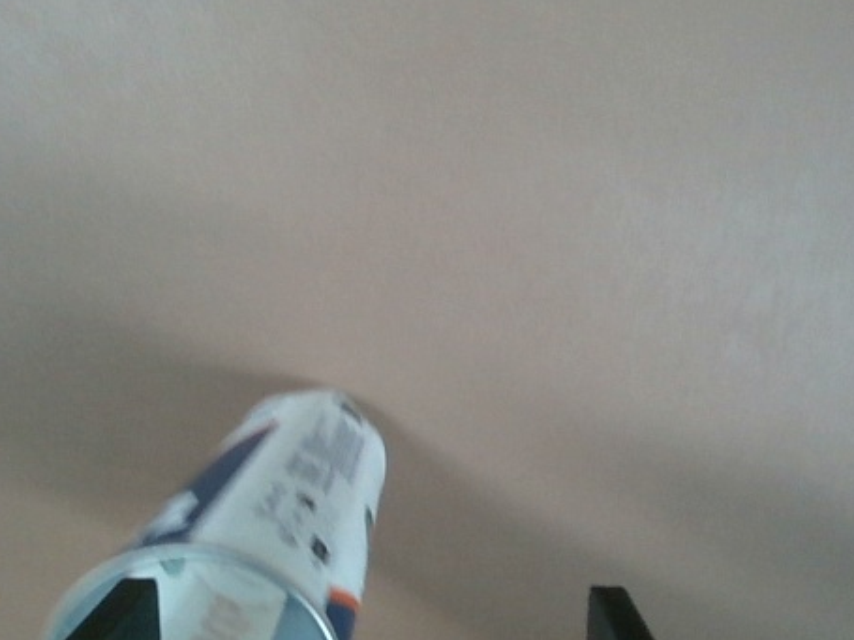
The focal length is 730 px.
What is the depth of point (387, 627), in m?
0.40
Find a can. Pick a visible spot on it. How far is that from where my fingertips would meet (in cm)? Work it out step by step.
Where the fingertips would meet: pixel (374, 626), depth ≈ 16.4 cm
Can: pixel (254, 558), depth ≈ 18.1 cm
Ahead = object depth − fingertip depth = 18.1 − 16.4 = 1.7 cm
Right of the fingertips ≈ -3.1 cm
Down from the fingertips ≈ -1.1 cm
Straight-line distance = √(ahead² + right² + down²) = √(1.7² + (-3.1)² + (-1.1)²) = 3.7 cm
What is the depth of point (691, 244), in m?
0.36
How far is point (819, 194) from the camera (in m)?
0.36
